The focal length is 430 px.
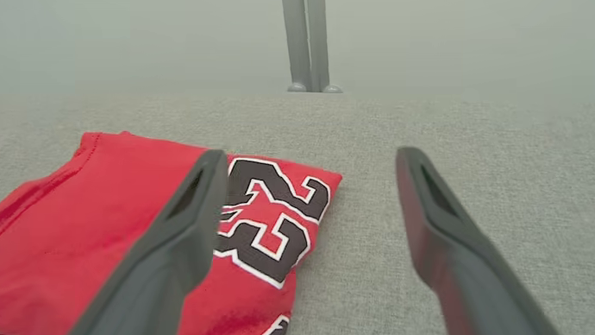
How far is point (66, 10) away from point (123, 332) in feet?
3.18

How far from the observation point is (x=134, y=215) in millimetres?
288

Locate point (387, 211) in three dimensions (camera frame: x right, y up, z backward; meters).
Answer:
(0.063, -0.031, -0.302)

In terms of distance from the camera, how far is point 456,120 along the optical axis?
0.40 meters

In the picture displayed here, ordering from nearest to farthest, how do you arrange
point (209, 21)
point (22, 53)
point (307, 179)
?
point (307, 179) → point (209, 21) → point (22, 53)

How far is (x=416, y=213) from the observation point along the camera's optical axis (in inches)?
3.63

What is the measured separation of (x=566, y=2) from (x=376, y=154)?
0.49m

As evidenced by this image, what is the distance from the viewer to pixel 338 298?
252 millimetres

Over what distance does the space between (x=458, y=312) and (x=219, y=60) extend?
0.81 meters

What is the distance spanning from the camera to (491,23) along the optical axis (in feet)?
2.18

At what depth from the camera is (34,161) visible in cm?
40.2

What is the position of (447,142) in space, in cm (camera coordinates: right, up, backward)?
(13.0, 2.1, -36.9)

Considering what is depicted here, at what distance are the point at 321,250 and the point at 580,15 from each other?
0.61 metres

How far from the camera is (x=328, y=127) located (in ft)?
1.34

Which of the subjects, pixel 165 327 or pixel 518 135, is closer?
pixel 165 327

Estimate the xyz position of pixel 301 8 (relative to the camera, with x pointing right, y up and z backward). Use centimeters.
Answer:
(0.8, 28.1, -73.3)

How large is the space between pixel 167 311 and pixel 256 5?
74.7cm

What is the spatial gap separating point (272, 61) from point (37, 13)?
525mm

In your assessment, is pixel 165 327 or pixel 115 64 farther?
pixel 115 64

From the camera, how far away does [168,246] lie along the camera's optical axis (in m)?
0.08

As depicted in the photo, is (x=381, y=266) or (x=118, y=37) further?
(x=118, y=37)

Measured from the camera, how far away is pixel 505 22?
0.66m

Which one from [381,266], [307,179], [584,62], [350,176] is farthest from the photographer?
[584,62]
